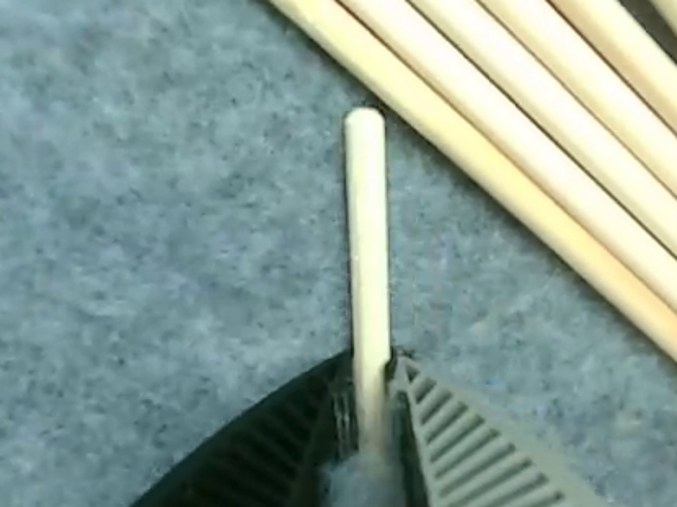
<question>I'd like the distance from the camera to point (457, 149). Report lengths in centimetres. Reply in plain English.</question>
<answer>From the lens, point (457, 149) is about 10.0 centimetres away.</answer>
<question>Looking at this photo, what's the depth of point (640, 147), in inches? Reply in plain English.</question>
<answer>The camera is separated from point (640, 147) by 3.9 inches.</answer>
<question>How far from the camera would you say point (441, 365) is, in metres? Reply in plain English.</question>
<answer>Measured from the camera, point (441, 365) is 0.118 metres away.</answer>
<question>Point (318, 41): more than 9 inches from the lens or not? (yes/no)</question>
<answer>no</answer>
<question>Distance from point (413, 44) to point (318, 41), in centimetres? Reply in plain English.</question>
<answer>Between point (318, 41) and point (413, 44), the distance is 1.2 centimetres.</answer>
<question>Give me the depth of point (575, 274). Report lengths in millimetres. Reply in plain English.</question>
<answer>Point (575, 274) has a depth from the camera of 112 millimetres.</answer>
